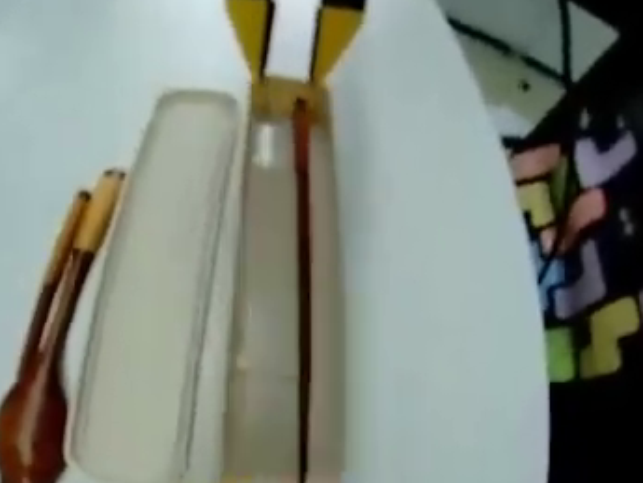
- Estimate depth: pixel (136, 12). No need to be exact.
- about 31 centimeters
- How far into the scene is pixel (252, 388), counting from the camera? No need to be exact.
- about 17 centimeters
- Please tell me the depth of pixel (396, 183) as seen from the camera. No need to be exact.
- about 25 centimeters
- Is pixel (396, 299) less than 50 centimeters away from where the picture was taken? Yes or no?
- yes
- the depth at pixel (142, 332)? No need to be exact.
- about 17 centimeters
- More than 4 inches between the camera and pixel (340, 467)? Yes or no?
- yes
